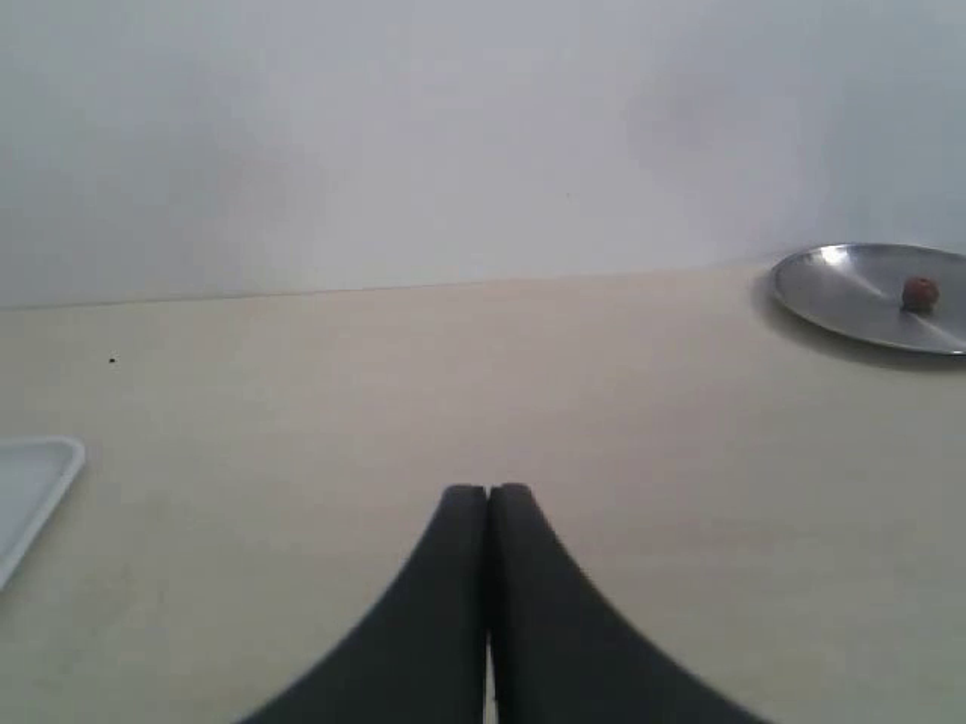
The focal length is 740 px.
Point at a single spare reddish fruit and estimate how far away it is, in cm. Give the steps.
Pixel: (919, 294)
Edges: (915, 314), (924, 278)
Size in pixels = √((924 − 915)² + (314 − 278)²) = 37 px
True size ≈ 2.9 cm
Depth = focal length × true size ÷ size in pixels = 740 × 2.9 ÷ 37 = 58.0 cm
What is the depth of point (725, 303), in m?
0.621
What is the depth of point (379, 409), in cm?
50.4
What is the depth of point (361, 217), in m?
0.648
